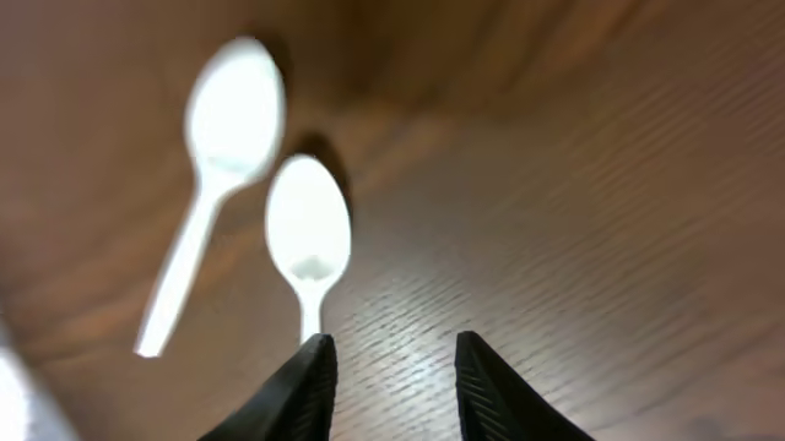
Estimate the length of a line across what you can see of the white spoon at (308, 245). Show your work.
True span ~ 4.1 cm
Endpoints: (272, 258), (350, 232)
Apparent span = sqrt((350 - 272)**2 + (258 - 232)**2) = 82 px
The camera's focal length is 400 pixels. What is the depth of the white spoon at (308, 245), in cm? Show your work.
Distance from the camera = focal length * true span / apparent span = 400 * 4.1 / 82 = 20.0 cm
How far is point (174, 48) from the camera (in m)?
0.174
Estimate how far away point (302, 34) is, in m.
0.169
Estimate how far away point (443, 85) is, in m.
0.169
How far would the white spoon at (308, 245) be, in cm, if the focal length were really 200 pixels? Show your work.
Distance from the camera = focal length * true span / apparent span = 200 * 4.1 / 82 = 10.0 cm
